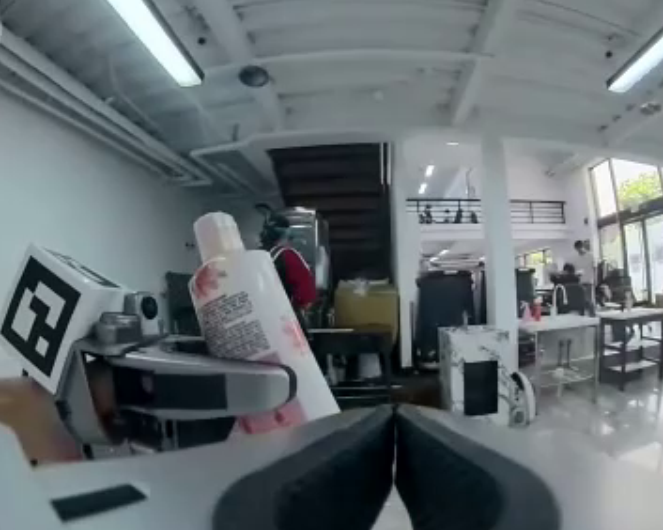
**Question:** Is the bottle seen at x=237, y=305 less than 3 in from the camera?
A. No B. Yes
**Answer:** A

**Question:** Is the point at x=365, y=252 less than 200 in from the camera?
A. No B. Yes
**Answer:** B

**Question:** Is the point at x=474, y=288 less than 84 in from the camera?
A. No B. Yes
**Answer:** A

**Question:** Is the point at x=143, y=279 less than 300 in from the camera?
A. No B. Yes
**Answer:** B

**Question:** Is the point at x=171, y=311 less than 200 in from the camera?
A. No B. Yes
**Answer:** B

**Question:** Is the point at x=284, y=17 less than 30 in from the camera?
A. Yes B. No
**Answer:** B

